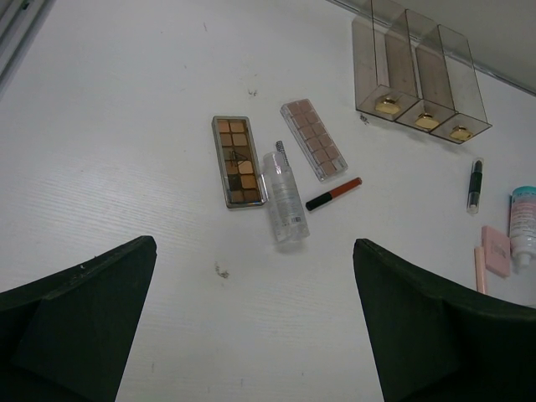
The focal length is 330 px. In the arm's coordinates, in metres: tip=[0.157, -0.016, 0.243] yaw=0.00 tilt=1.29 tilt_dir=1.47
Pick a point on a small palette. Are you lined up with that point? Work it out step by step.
Small palette: pixel (327, 161)
Where the gripper would land if lowered straight down: (183, 299)
Gap right in the picture ≈ 0.184 m
Gap up in the picture ≈ 0.202 m
Picture right, in the arm's axes = (cos(yaw), sin(yaw)) = (cos(0.00), sin(0.00)) = (1.000, 0.000)
Picture up, in the arm's axes = (-sin(yaw), cos(yaw)) = (0.000, 1.000)
Move = gap right * picture right + gap up * picture up = 0.184 * (1.000, 0.000) + 0.202 * (0.000, 1.000) = (0.184, 0.202) m
Target = tip + move = (0.157, -0.016) + (0.184, 0.202) = (0.341, 0.186) m
Distance to move = sqrt(0.184^2 + 0.202^2) = 0.273 m
Lined up (within 0.02 m)? 0.273 >= 0.02, so no
